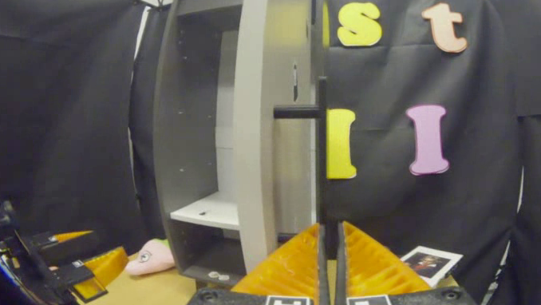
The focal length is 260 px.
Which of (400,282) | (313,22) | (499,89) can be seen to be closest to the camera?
(400,282)

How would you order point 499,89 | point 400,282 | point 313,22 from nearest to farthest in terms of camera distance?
point 400,282
point 313,22
point 499,89

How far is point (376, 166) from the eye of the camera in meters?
0.854

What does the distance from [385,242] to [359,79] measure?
2.357ft

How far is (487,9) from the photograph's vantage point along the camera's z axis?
23.94 inches

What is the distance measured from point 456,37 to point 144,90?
1106 mm

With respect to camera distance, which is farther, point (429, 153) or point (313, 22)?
point (429, 153)

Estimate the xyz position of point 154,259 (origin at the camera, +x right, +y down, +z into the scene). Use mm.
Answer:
(-404, 401, 718)

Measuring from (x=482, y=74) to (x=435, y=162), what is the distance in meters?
0.441

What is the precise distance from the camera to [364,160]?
86.5 cm

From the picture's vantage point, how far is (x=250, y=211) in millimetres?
129

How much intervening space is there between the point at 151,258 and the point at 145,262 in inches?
1.10

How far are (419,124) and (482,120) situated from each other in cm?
25.7

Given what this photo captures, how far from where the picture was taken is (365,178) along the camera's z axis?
0.864m

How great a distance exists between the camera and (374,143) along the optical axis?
85.6 centimetres

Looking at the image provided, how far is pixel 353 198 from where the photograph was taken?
2.874 feet

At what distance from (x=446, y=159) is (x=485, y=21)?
27.56 inches

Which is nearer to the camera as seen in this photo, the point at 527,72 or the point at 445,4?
the point at 527,72

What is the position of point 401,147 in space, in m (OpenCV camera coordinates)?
(0.466, -0.014, 0.825)

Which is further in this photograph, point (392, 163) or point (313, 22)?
point (392, 163)

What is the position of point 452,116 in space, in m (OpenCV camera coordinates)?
(0.653, -0.134, 0.741)

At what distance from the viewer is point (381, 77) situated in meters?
0.848

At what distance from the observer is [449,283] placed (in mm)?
546
